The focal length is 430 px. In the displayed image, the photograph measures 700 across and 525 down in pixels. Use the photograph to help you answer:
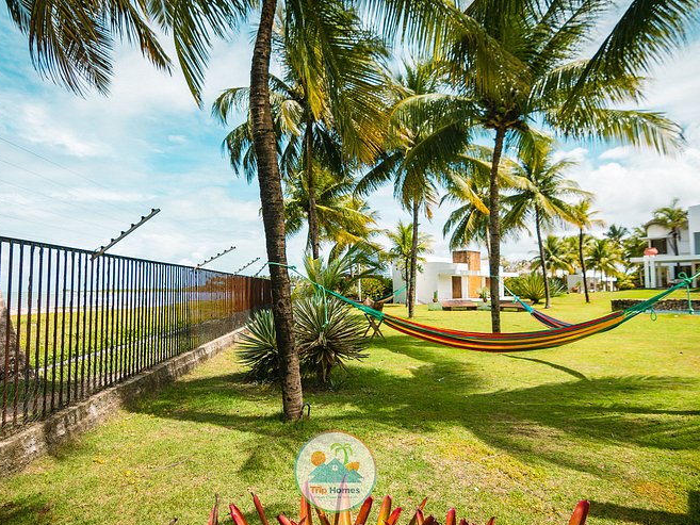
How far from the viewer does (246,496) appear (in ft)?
9.03

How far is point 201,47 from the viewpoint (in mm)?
4524

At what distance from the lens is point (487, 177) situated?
43.4ft

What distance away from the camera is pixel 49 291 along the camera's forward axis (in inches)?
146

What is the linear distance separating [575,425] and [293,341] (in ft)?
9.32

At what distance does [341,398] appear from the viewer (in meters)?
5.19

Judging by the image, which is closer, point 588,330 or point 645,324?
point 588,330

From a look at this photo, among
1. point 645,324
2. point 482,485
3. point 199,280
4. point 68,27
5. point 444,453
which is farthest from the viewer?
point 645,324

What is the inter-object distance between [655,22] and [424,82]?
12.0m

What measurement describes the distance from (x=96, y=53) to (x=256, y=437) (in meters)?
5.81

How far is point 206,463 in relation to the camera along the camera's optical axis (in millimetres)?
3236

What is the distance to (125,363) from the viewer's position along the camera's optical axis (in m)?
4.86

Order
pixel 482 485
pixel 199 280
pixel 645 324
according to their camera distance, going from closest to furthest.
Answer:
pixel 482 485 → pixel 199 280 → pixel 645 324

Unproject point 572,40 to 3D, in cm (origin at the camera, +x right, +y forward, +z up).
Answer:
(422, 834, 421)

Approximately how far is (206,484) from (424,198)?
45.5ft

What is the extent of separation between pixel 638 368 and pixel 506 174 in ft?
26.8

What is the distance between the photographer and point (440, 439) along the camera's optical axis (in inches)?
150

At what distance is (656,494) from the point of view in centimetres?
282

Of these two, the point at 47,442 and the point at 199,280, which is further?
the point at 199,280

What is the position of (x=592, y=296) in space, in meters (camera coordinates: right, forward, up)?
(18.12, 32.82, -2.55)

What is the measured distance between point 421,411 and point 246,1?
4907mm

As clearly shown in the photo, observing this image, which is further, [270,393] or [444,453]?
[270,393]

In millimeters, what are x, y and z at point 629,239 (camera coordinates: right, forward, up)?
(30689, 48507, 2574)
